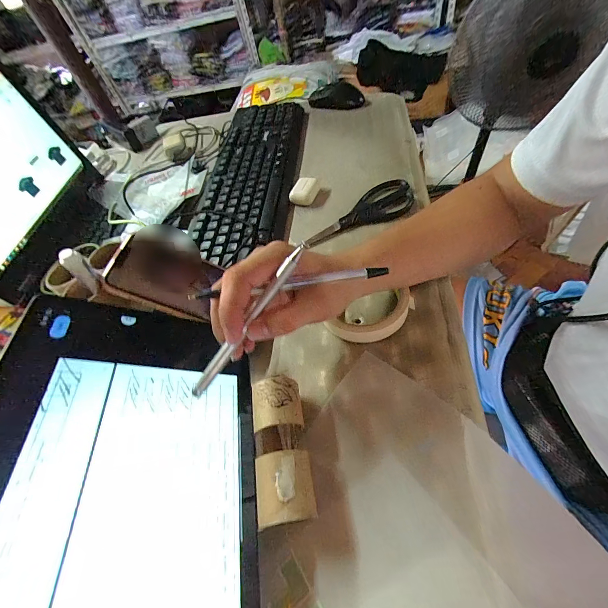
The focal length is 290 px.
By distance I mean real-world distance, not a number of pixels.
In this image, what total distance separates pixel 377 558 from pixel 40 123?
732 mm

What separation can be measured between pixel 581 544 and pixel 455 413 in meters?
0.18

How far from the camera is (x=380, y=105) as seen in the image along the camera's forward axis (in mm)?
591

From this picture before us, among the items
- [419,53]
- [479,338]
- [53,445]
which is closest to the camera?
[53,445]

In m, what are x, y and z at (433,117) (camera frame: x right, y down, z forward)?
(0.855, -1.229, 1.939)

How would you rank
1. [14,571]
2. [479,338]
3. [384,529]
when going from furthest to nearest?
[479,338] → [384,529] → [14,571]

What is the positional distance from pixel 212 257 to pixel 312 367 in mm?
196

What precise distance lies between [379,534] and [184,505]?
13.5cm

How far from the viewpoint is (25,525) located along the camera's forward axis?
14.7 centimetres

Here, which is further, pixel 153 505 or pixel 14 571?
pixel 153 505

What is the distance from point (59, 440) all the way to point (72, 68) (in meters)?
0.85

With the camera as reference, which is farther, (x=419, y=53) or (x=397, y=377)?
(x=419, y=53)

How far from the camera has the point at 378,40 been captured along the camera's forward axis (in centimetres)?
201.2

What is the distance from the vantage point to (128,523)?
0.17 metres

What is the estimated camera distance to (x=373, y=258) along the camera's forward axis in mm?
262

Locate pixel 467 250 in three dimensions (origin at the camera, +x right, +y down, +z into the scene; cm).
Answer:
(16.2, -5.3, 29.1)

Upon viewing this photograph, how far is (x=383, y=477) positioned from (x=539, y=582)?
0.18 m

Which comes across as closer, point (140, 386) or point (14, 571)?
point (14, 571)

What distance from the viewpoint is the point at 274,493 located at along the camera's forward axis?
19.8 cm

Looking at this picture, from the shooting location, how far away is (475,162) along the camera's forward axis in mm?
1133

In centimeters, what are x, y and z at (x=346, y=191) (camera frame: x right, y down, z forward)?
(6.6, -17.6, 46.2)

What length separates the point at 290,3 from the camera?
209.2 cm

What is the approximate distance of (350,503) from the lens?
0.731ft
